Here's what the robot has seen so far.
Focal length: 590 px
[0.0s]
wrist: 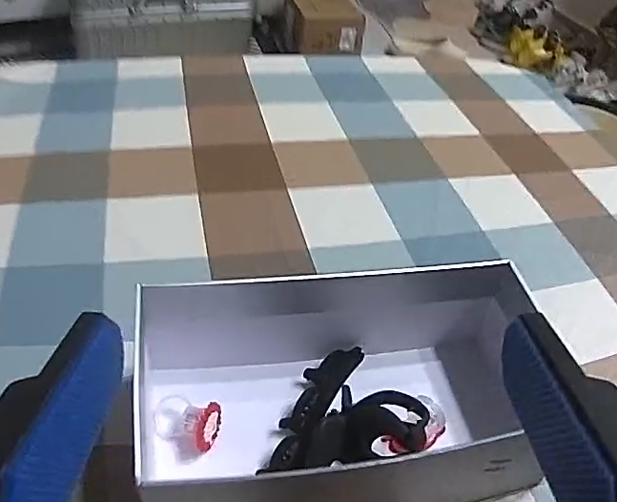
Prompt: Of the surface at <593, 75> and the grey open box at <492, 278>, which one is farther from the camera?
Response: the surface at <593, 75>

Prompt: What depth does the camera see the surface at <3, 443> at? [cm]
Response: 7.6 centimetres

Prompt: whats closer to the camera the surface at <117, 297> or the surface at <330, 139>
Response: the surface at <117, 297>

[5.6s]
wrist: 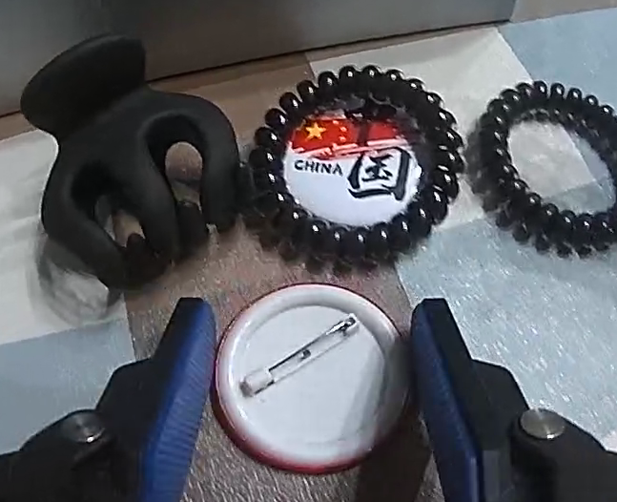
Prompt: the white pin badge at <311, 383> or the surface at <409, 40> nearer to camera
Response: the white pin badge at <311, 383>

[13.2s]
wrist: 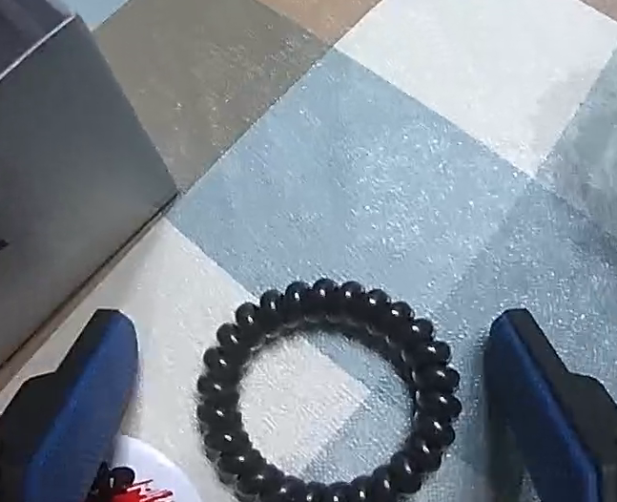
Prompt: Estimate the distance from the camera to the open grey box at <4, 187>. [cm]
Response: 9.1 centimetres

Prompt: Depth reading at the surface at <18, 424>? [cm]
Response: 8.0 centimetres

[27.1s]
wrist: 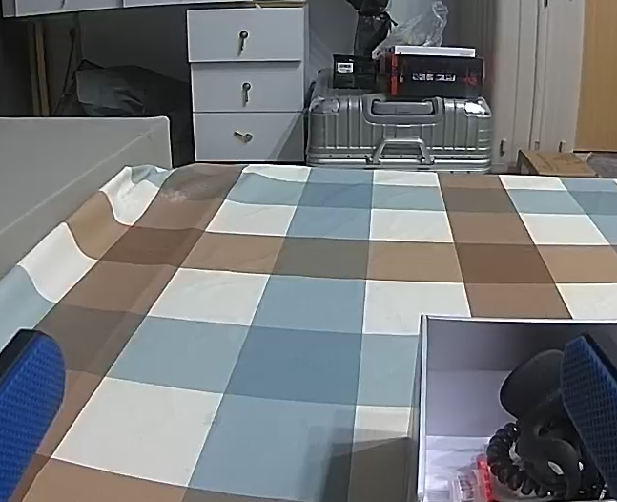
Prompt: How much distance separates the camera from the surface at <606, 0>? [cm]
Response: 188.6 centimetres

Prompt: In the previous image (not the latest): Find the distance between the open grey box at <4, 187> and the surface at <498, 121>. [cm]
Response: 11.4 centimetres

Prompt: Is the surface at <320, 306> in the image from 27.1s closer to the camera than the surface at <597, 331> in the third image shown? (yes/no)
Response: no

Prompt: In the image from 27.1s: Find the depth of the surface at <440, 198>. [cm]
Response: 51.3 centimetres

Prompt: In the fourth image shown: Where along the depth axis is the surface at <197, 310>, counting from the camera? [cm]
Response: 34.7 centimetres

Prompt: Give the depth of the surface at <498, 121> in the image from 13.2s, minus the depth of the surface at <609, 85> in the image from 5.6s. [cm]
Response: -2.4 centimetres

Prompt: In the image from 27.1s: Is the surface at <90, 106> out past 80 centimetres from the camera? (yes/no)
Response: yes

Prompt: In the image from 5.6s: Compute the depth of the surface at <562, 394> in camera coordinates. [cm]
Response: 12.3 centimetres

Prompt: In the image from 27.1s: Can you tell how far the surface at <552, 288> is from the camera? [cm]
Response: 36.3 centimetres

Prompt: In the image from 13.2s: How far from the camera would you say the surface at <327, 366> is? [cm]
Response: 12.4 centimetres

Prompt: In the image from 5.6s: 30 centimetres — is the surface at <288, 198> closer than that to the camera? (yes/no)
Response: yes

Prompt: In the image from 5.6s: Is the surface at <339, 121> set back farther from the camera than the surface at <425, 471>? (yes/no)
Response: yes

